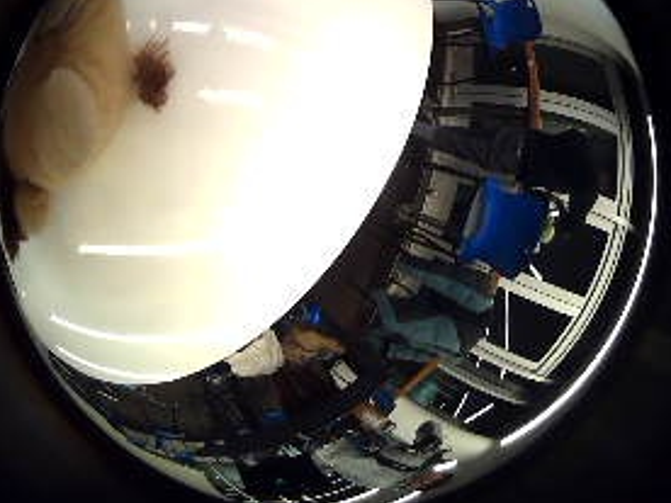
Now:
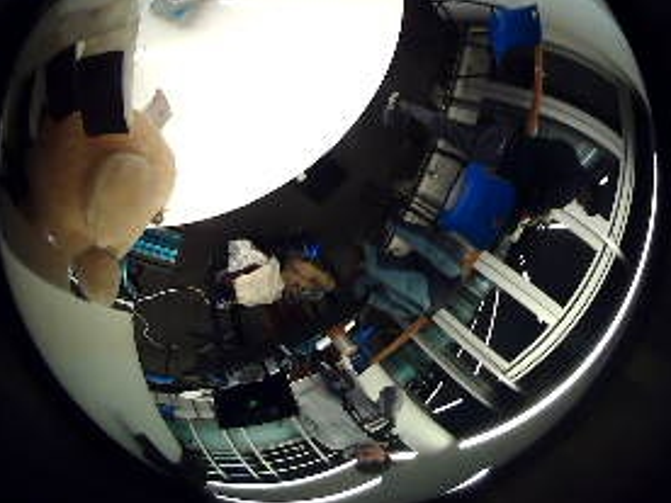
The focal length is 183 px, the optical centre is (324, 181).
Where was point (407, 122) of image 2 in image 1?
hidden
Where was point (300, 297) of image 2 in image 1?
[306, 362]
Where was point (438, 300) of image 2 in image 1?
[468, 339]
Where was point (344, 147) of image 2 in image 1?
hidden
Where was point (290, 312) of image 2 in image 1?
[297, 375]
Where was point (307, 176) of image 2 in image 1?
hidden
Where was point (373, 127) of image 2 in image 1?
hidden
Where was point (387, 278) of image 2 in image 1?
[409, 329]
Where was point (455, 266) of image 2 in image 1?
[483, 299]
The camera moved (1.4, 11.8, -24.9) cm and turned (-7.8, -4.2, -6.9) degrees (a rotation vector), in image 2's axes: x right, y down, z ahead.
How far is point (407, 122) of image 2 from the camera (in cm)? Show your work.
Same point in image 1: hidden, so can't triangulate
Depth by eye ~ 160.5 cm
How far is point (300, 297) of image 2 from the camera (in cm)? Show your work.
Same point in image 1: (306, 362)
Lens distortion: too large to triangulate
Depth by eye ~ 125.6 cm
